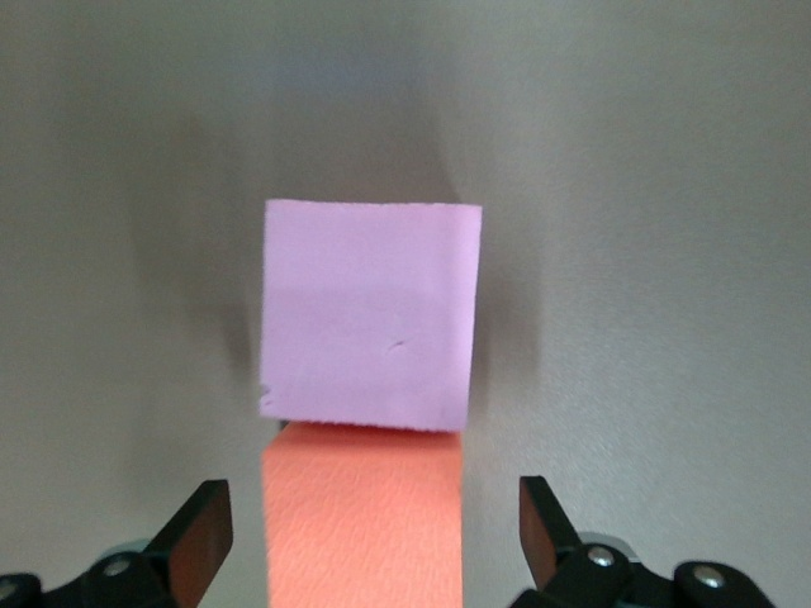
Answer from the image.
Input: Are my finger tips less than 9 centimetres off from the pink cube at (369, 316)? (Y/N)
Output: Y.
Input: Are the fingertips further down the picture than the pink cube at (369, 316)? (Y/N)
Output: Y.
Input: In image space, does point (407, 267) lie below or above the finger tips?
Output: Above.
